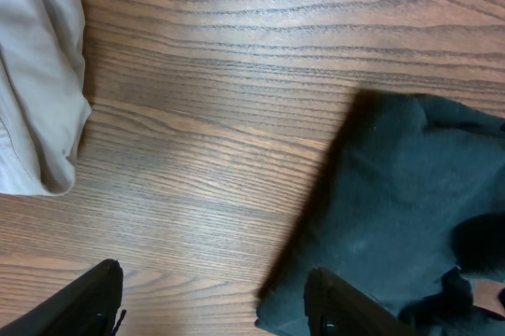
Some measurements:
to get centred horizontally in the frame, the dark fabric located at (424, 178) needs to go left.
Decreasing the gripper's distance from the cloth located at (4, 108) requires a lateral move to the left.
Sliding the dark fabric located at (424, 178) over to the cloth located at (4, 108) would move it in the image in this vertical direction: up.
